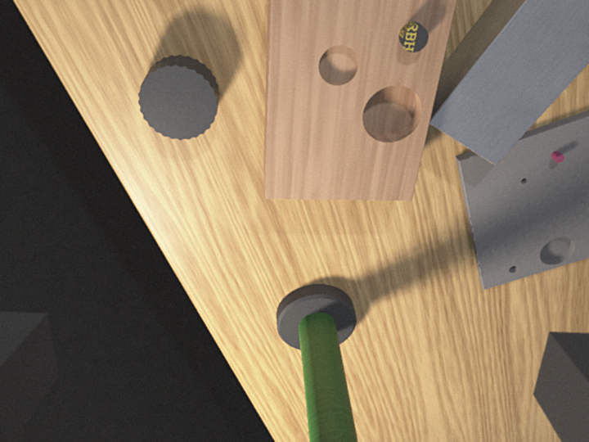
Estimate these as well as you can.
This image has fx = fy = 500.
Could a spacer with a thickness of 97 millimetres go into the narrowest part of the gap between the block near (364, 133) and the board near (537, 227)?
no
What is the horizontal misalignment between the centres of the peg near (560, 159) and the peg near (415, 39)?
206 millimetres
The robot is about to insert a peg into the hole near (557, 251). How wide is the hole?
37 millimetres
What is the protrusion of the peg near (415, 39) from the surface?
10 millimetres
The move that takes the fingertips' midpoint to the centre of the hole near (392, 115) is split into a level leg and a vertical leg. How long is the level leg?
113 millimetres
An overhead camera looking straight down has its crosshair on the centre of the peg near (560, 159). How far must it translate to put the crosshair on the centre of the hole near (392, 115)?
184 millimetres
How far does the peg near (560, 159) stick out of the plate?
9 millimetres
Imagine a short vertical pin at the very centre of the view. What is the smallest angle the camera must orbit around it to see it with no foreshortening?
55°
